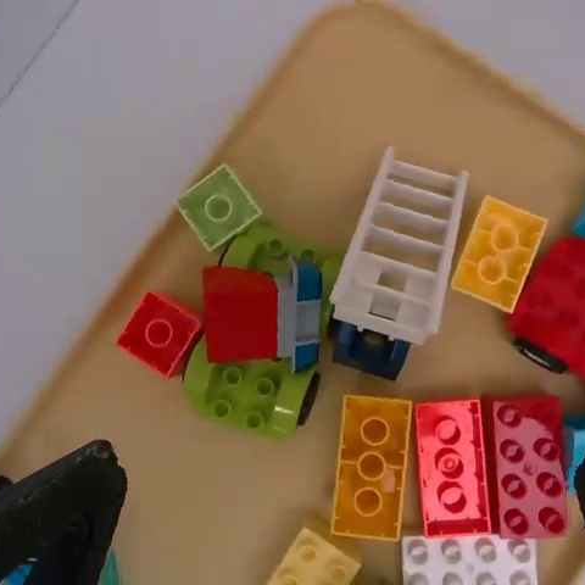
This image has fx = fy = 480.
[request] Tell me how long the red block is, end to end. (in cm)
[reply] 6.5
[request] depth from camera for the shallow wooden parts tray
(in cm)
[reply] 25.6
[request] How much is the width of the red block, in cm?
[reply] 3.2
